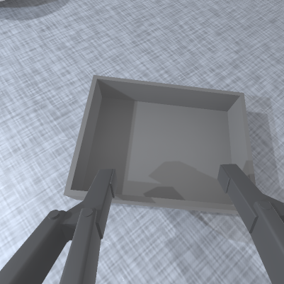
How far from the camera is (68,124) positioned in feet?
0.538

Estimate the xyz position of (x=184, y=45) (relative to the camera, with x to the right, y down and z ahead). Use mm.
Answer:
(49, -108, 213)

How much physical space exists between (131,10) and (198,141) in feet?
0.618

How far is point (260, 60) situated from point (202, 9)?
0.334ft

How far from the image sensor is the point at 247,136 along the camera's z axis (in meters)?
0.134

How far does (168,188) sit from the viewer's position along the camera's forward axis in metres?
0.139

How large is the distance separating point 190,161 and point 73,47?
172mm

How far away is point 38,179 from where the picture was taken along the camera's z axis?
0.142 meters

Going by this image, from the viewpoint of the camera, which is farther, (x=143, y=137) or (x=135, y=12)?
(x=135, y=12)

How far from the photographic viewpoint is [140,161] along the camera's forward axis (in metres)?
0.148

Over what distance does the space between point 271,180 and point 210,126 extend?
6.9 centimetres

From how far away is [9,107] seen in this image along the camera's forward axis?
0.170 m

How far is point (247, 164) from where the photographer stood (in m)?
0.126

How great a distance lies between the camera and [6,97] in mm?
175

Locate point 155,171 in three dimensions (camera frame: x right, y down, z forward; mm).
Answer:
(12, 25, 144)
